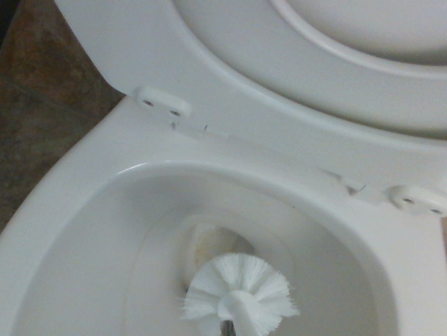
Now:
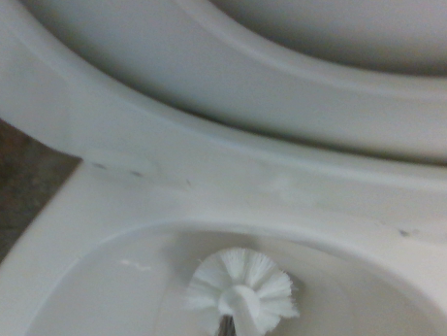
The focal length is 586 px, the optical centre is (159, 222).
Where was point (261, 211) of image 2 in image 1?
[251, 158]
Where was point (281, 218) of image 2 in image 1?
[265, 166]
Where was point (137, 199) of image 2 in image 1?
[160, 137]
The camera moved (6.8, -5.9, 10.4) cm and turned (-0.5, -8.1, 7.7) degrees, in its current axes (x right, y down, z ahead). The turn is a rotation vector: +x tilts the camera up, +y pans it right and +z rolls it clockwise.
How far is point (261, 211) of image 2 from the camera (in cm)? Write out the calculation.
In image 1: (251, 158)
Lens distortion: small
Corrected for the turn = (251, 158) rotated by (0.5, 8.1, -7.7) degrees = (328, 133)
Shift in y = 133 - 211 = -78 px
Pixels from centre = 133 - 222 = -89 px
Depth = (focal length * move down - pixels from centre * move ahead) / shift = (586 * (-5.9) - (-89) * 10.4) / (-78) = (-3457.4 - (-925.6)) / (-78) = -2531.8 / (-78) = 32.5 cm
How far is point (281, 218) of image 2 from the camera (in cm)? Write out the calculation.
In image 1: (265, 166)
Lens distortion: small
Corrected for the turn = (265, 166) rotated by (0.5, 8.1, -7.7) degrees = (344, 139)
Shift in y = 139 - 218 = -79 px
Pixels from centre = 139 - 222 = -83 px
Depth = (focal length * move down - pixels from centre * move ahead) / shift = (586 * (-5.9) - (-83) * 10.4) / (-79) = (-3457.4 - (-863.2)) / (-79) = -2594.2 / (-79) = 32.8 cm
